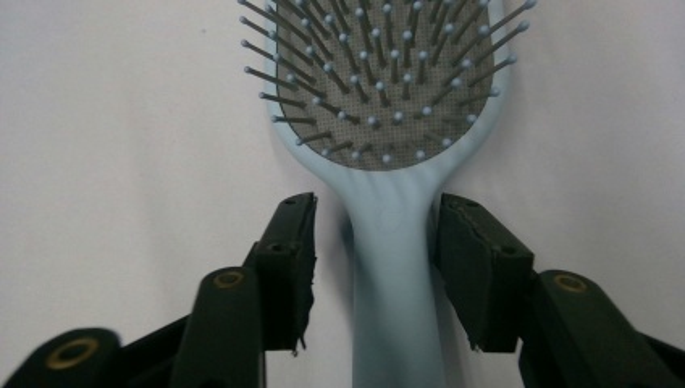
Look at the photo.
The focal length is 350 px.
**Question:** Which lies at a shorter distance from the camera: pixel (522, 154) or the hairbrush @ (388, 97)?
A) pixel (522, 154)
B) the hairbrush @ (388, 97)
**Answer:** B)

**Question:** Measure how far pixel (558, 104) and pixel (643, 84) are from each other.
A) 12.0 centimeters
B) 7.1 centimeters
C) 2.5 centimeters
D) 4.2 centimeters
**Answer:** C)

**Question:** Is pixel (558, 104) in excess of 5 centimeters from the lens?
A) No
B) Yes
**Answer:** B)

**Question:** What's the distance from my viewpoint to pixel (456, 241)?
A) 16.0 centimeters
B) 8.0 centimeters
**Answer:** B)

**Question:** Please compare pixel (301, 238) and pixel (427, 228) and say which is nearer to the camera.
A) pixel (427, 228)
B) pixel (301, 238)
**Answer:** B)

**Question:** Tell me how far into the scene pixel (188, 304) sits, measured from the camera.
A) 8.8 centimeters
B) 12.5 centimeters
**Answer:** B)

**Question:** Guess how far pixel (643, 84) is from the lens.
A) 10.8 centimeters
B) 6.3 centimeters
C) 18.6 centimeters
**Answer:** A)

